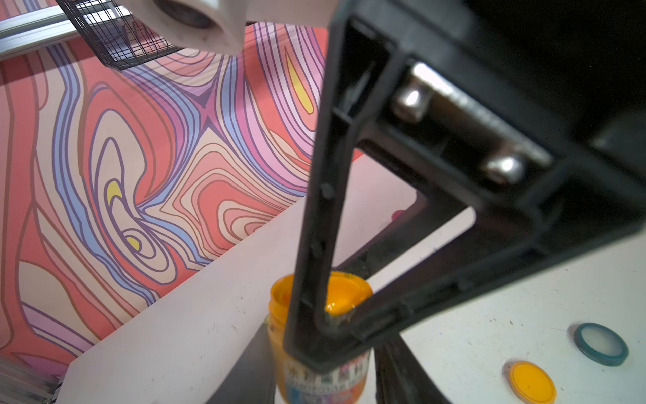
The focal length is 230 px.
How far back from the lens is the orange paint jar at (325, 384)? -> Around 68 mm.
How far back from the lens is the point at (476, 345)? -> Around 258 mm.
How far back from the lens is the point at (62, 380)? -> Around 446 mm.
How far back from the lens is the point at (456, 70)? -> Around 39 mm.
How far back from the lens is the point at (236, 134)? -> Around 513 mm.
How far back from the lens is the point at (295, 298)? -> Around 61 mm.
